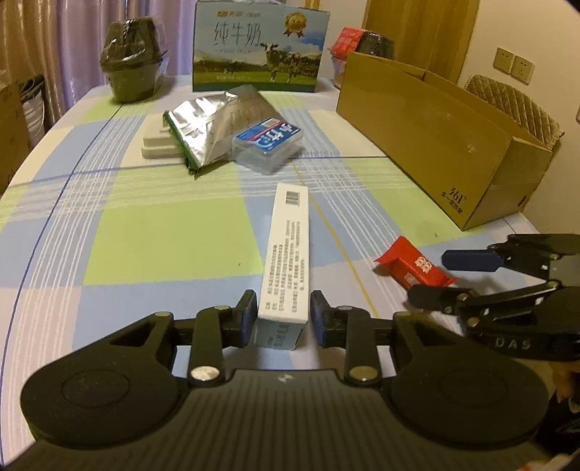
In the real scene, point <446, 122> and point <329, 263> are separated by 22.3 centimetres, point to point.
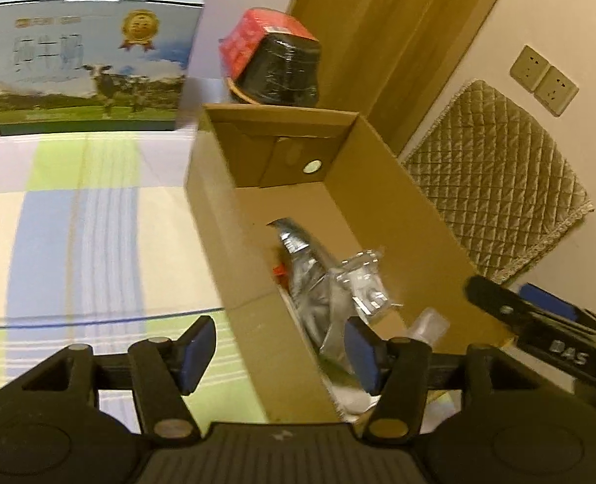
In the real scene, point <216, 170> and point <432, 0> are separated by 66.2 centimetres, point to point.
